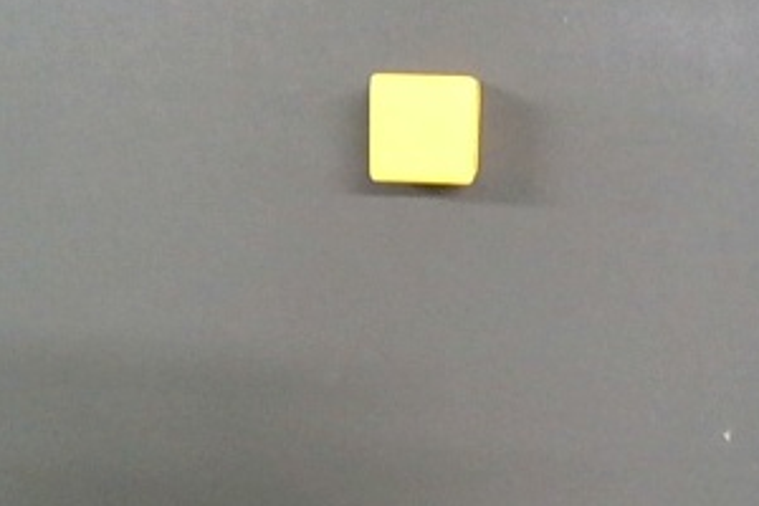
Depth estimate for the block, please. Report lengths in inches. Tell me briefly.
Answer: Around 18.2 inches.
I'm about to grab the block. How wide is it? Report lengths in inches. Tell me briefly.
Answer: Roughly 2.0 inches.
